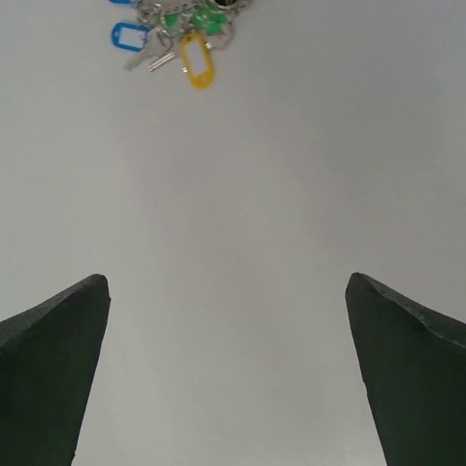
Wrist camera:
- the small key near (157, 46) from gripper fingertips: 291 mm
